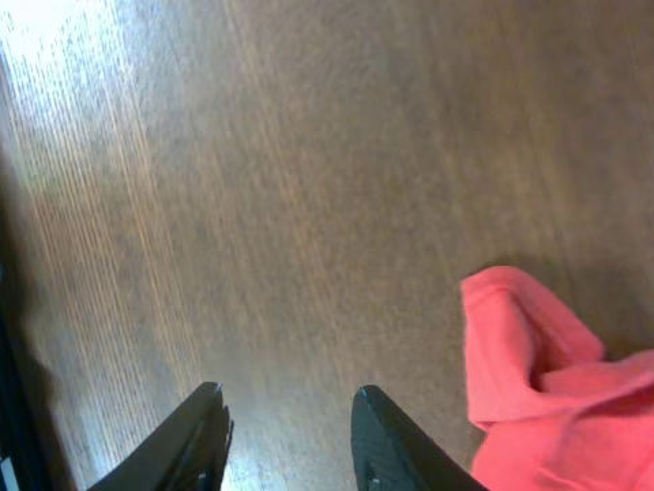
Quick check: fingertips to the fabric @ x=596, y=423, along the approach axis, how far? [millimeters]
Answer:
roughly 56 mm
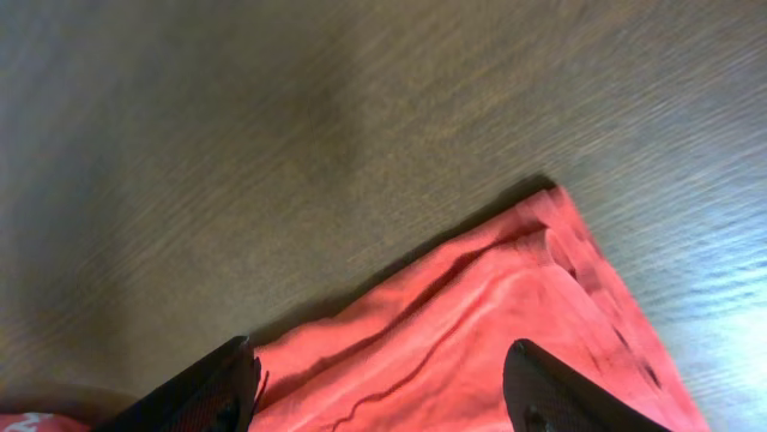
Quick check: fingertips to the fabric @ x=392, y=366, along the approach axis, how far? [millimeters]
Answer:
roughly 86 mm
